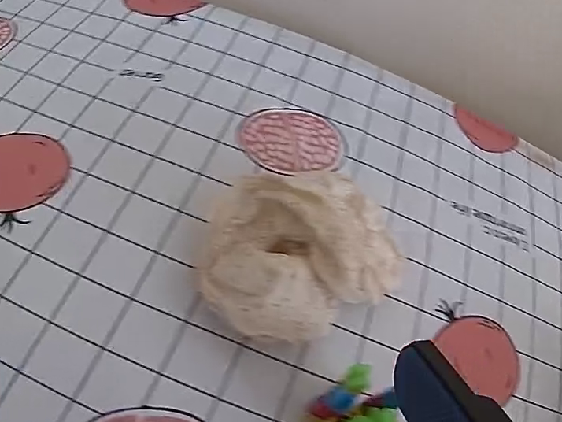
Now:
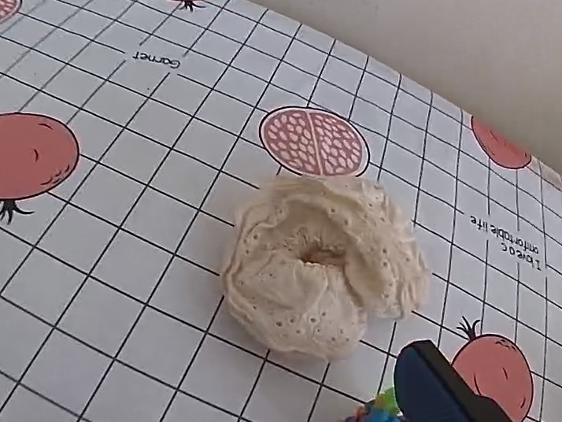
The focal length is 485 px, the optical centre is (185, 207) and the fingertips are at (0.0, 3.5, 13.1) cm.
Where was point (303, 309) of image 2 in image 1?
[266, 296]
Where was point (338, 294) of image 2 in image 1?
[303, 282]
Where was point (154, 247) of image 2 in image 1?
[138, 247]
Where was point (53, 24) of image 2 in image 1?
[45, 48]
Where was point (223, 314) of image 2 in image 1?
[201, 305]
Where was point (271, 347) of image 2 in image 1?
[243, 332]
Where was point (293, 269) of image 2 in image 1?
[258, 260]
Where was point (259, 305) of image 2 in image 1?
[227, 293]
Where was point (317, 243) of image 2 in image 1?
[284, 235]
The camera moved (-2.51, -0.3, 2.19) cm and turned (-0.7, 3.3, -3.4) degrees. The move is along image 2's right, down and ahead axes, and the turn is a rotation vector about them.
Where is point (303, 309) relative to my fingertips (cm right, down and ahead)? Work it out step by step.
In image 1: (266, 296)
Lens distortion: small
Corrected for the turn = (266, 296) rotated by (0.7, -3.3, 3.4) degrees = (232, 293)
Parallax in x = 232 - 303 = -71 px
Pixels from centre = 232 - 185 = 47 px
Depth = (focal length · move right - pixels from centre · move ahead) / parallax = (485 · (-2.51) - 47 · 2.19) / (-71) = (-1217.35 - 102.93) / (-71) = -1320.28 / (-71) = 18.6 cm
Right of the camera ≈ 4.7 cm
Down from the camera ≈ 4.1 cm
Offset = (right, down, depth) - fingertips = (4.7, 4.1, 18.6) - (0.0, 3.5, 13.1) = (4.7, 0.6, 5.5) cm
Between the fingers? no
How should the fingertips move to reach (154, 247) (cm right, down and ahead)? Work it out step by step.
In image 1: (138, 247)
Lens distortion: small
Corrected for the turn = (138, 247) rotated by (0.7, -3.3, 3.4) degrees = (108, 238)
Parallax in x = 108 - 154 = -46 px
Pixels from centre = 108 - 185 = -77 px
Depth = (focal length · move right - pixels from centre · move ahead) / parallax = (485 · (-2.51) - (-77) · 2.19) / (-46) = (-1217.35 - (-168.63)) / (-46) = -1048.72 / (-46) = 22.8 cm
Right of the camera = (x - centre x) · depth / focal length = (154 - 185) · 22.8 / 485 = -1.5 cm
Down from the camera = (y - centre y) · depth / focal length = (247 - 207) · 22.8 / 485 = 1.9 cm
Offset = (right, down, depth) - fingertips = (-1.5, 1.9, 22.8) - (0.0, 3.5, 13.1) = (-1.5, -1.6, 9.7) cm
Between the fingers? no
